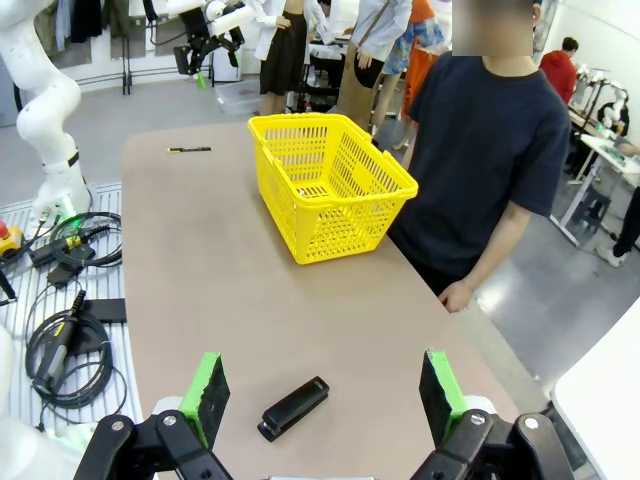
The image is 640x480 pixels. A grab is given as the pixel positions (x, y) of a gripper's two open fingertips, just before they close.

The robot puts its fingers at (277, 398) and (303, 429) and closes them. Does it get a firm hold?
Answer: Yes

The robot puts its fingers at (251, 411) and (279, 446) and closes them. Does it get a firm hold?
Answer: No

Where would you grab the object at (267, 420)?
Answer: [[274, 396], [309, 428]]

